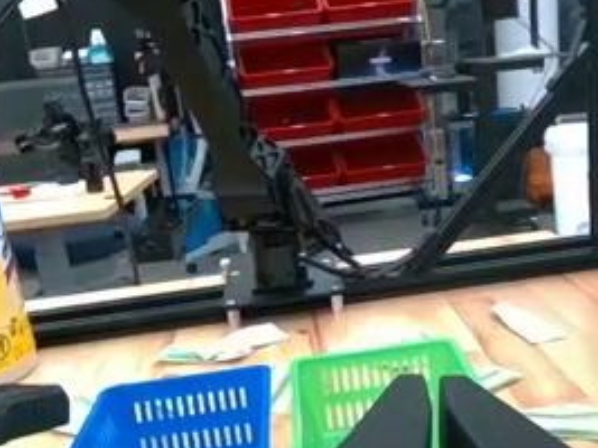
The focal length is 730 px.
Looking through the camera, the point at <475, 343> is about 61.3 cm away.
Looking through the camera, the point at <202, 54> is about 61.9 cm away.
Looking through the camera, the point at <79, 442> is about 42.2 cm away.
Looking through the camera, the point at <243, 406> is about 48.8 cm away.
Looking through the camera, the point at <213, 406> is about 48.9 cm away.
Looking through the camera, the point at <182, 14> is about 59.3 cm away.
